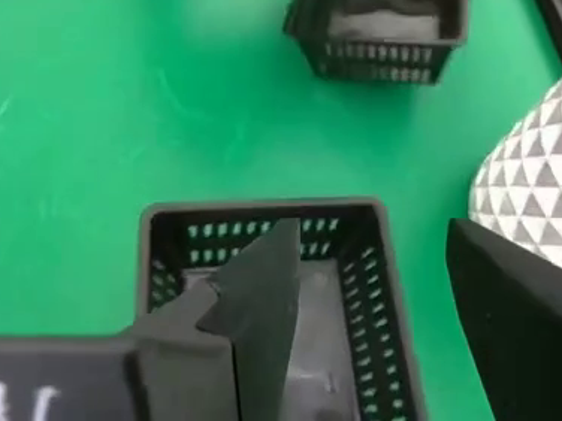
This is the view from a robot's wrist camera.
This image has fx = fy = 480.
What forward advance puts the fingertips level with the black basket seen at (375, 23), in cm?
26.3
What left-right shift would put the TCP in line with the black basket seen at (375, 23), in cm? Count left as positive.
-2.4
